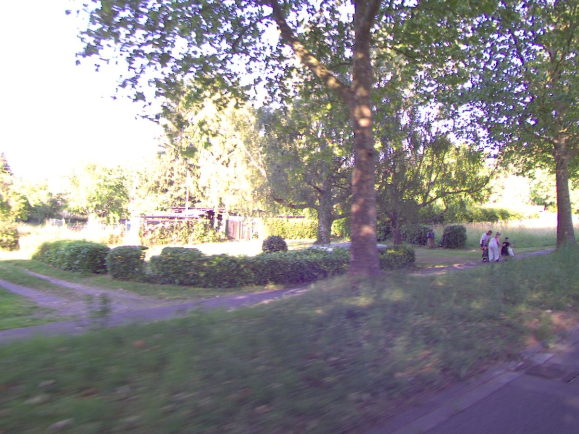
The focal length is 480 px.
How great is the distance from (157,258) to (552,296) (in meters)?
11.2

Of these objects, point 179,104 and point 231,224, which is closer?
point 179,104

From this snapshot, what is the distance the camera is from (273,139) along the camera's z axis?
19.6 meters

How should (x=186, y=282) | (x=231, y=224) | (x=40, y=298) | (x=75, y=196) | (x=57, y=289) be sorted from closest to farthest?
(x=40, y=298), (x=57, y=289), (x=186, y=282), (x=231, y=224), (x=75, y=196)

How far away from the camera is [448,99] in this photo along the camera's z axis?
18622mm

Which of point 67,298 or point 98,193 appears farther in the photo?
point 98,193

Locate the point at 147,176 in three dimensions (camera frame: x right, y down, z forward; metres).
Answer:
(-16.26, -4.43, 53.15)

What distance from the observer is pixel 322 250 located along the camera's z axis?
59.8ft

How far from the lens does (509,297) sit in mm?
7675

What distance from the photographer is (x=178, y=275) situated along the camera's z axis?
15232 mm

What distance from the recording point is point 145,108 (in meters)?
9.81

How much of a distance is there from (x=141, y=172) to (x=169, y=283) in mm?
41401

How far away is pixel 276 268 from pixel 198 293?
2875mm

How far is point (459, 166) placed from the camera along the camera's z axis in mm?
31247

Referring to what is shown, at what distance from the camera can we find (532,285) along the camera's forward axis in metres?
9.19

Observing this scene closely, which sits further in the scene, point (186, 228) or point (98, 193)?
point (98, 193)

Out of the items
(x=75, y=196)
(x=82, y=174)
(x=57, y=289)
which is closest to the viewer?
(x=57, y=289)

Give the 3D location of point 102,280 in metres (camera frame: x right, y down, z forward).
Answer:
(-6.30, 2.08, 15.49)

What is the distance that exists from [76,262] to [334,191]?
10.1m

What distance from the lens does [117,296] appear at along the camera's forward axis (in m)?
13.4

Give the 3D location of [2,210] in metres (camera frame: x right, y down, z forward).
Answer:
(-18.22, -0.39, 28.40)

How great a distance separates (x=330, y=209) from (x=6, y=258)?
14942 mm

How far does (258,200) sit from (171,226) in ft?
22.8
